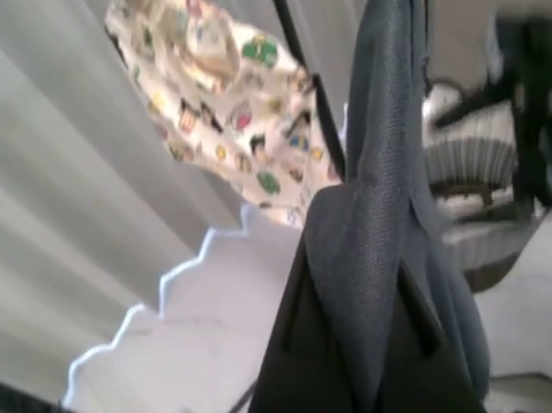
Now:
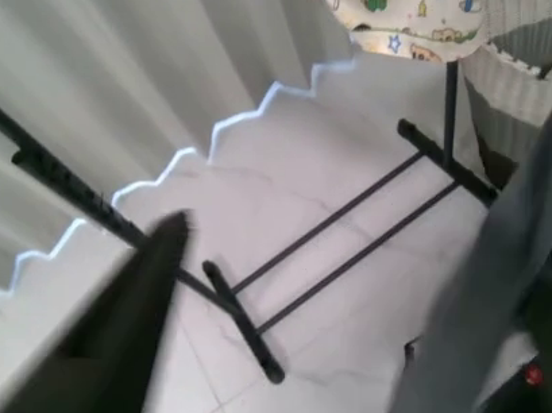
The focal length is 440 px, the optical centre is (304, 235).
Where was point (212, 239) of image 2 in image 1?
[174, 396]
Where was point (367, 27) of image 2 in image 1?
[268, 205]
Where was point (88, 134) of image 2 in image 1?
[38, 319]
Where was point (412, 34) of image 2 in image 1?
[300, 212]
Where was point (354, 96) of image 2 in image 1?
[283, 228]
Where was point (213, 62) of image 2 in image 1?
[149, 228]
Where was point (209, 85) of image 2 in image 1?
[149, 247]
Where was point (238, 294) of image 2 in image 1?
out of view
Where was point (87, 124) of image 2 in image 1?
[35, 311]
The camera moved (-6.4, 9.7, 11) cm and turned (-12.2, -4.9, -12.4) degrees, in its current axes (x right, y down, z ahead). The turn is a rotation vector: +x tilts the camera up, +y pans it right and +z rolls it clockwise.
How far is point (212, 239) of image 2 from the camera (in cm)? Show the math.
Same point in image 1: (174, 396)
Lens distortion: small
Corrected for the turn = (174, 396) rotated by (12.2, 4.9, 12.4) degrees = (199, 269)
Parallax in y = 269 - 239 = 30 px
Pixels from centre = 269 - 235 = 34 px
Depth = (focal length * move down - pixels from centre * move ahead) / parallax = (440 * 9.7 - 34 * 11) / 30 = (4268 - 374) / 30 = 3894 / 30 = 129.8 cm
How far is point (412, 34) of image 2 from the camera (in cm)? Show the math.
Same point in image 1: (300, 212)
Lens distortion: small
Corrected for the turn = (300, 212) rotated by (12.2, 4.9, 12.4) degrees = (354, 120)
Parallax in y = 120 - 34 = 86 px
Pixels from centre = 120 - 235 = -115 px
Depth = (focal length * move down - pixels from centre * move ahead) / parallax = (440 * 9.7 - (-115) * 11) / 86 = (4268 - (-1265)) / 86 = 5533 / 86 = 64.3 cm
